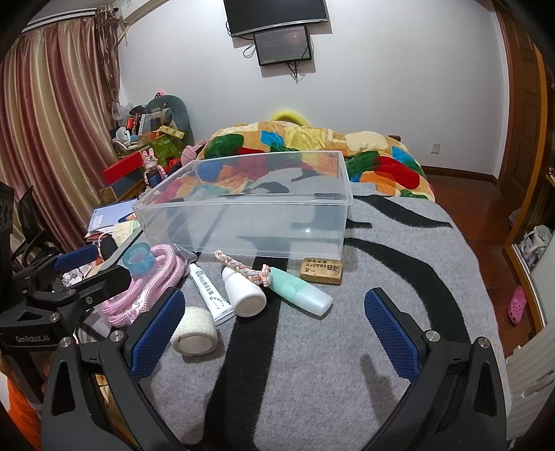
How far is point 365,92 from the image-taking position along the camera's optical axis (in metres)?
1.285

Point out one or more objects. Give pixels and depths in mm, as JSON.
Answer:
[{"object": "grey blanket", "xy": [398, 277], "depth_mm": 181}]

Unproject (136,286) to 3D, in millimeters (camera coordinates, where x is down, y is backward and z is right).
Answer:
(60, -192, -146)

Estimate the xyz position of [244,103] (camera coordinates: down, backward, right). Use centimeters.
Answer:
(-105.3, -154.8, -23.2)

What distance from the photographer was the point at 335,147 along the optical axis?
2.530 feet

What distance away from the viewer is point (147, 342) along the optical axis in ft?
0.216

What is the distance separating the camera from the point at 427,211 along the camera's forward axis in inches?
10.28

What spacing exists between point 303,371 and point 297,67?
176.9 cm

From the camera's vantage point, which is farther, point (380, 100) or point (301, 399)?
point (380, 100)

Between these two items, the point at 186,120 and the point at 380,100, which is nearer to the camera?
the point at 380,100

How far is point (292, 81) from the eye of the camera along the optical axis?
4.459 ft

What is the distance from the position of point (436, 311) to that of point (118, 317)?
11.75 inches

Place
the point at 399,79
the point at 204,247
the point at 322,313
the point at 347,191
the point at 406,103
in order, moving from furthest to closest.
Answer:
the point at 406,103 > the point at 399,79 > the point at 204,247 > the point at 347,191 > the point at 322,313

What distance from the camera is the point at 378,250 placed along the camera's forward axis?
8.54 inches

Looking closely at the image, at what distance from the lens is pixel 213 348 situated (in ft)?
0.482

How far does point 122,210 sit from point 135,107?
4.872 ft

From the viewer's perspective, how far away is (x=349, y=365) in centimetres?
12.7

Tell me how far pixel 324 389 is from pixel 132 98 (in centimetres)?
256.1
